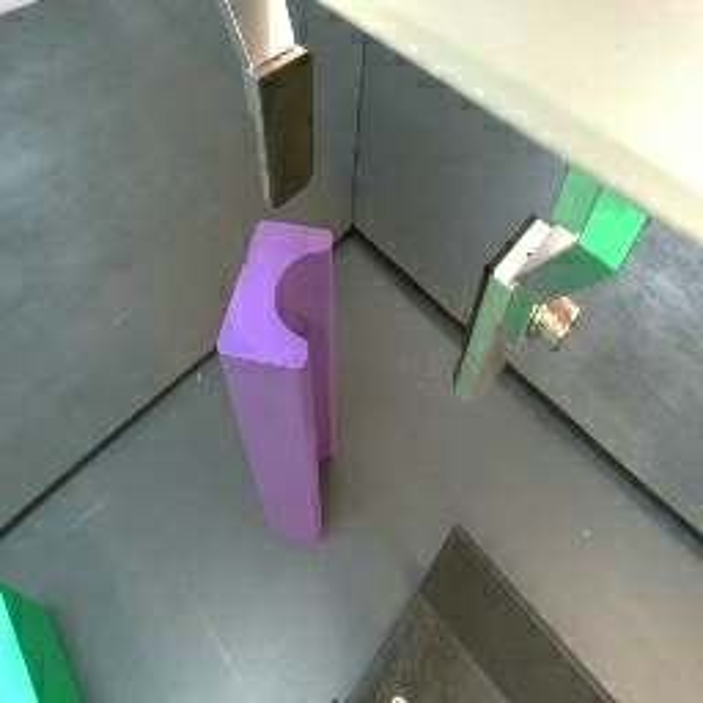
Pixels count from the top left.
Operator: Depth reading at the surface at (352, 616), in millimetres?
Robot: about 260 mm
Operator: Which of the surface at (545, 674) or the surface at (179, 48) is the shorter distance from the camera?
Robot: the surface at (545, 674)
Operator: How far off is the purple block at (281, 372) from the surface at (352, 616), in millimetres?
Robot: about 152 mm
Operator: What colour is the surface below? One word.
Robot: Grey
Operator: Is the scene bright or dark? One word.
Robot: Bright
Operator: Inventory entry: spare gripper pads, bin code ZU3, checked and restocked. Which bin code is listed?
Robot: The bin code listed is ZU3.
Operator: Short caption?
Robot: Notched block between gripper fingers
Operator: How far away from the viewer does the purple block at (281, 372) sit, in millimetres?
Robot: about 164 mm
